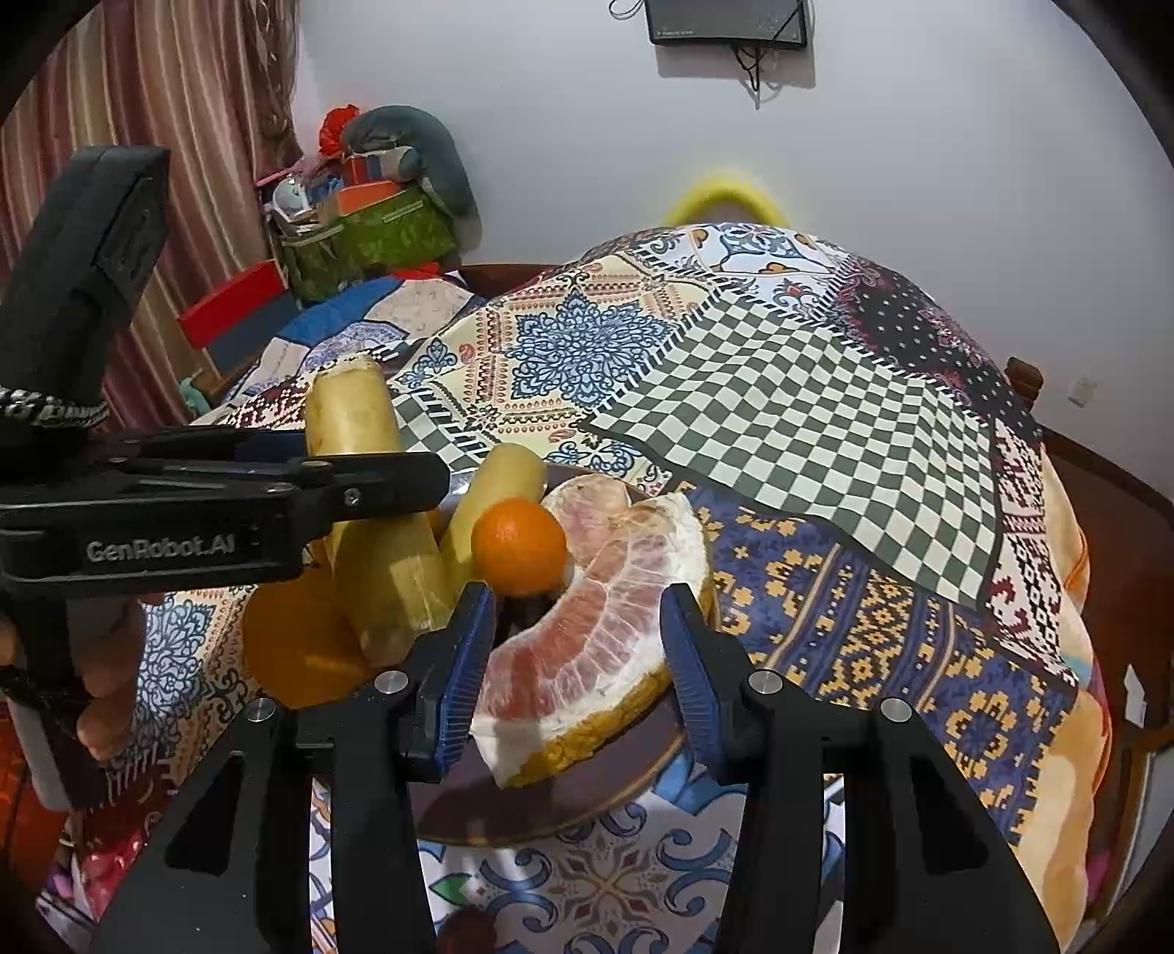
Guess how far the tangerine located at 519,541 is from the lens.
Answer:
6.2 inches
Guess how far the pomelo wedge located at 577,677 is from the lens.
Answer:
5.3 inches
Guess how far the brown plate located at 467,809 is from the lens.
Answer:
4.7 inches
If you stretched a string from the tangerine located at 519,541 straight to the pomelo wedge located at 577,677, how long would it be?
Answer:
2.0 inches
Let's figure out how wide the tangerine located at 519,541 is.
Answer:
1.4 inches
